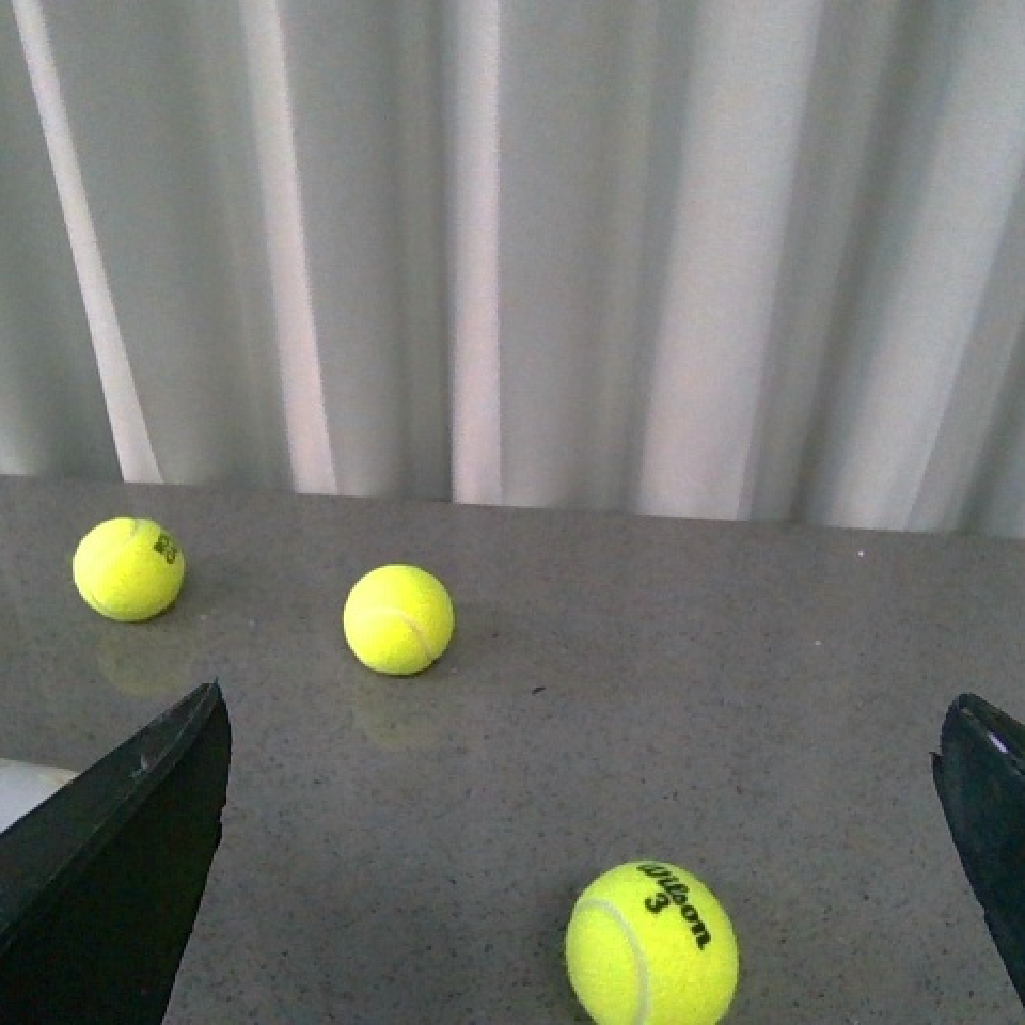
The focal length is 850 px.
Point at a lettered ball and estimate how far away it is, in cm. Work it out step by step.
Pixel: (650, 940)
Endpoints: (564, 942), (735, 942)
Size in pixels = 735 - 564 = 171 px
Actual size ≈ 6.5 cm
Depth = focal length × actual size / size in pixels = 850 × 6.5 / 171 = 32.3 cm
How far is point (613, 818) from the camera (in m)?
0.437
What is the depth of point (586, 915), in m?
0.329
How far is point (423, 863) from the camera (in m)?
0.412
